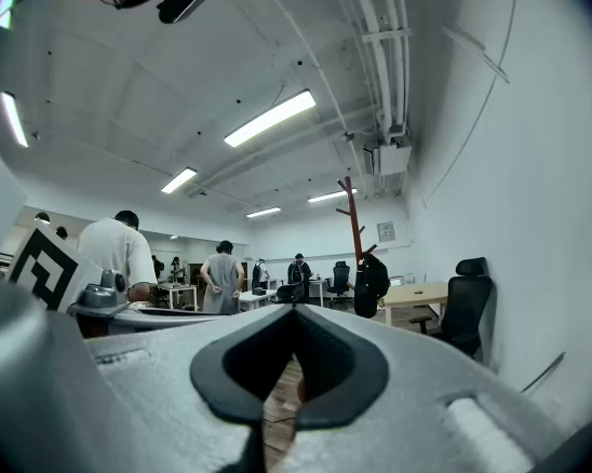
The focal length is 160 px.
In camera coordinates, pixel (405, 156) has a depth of 237 centimetres.
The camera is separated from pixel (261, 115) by 147 centimetres.
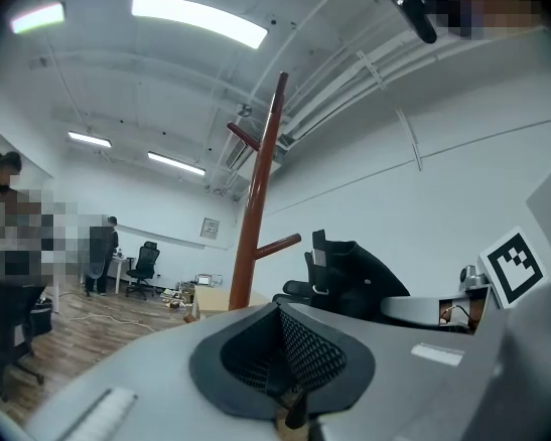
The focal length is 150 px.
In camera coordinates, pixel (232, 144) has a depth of 286 centimetres.
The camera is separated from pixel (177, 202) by 382 centimetres.
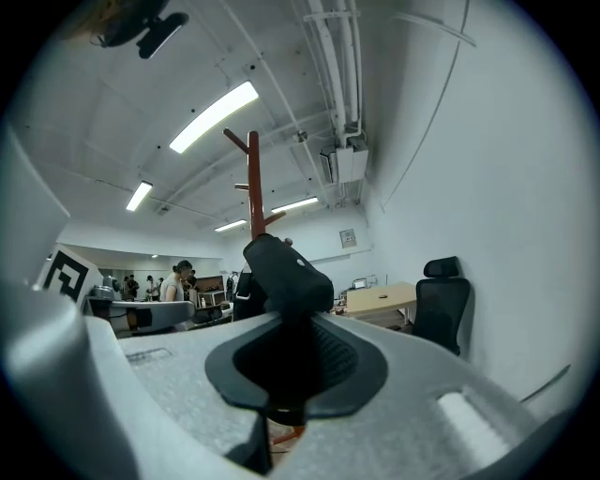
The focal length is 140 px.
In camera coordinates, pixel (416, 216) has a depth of 153 centimetres.
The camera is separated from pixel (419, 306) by 99 centimetres.
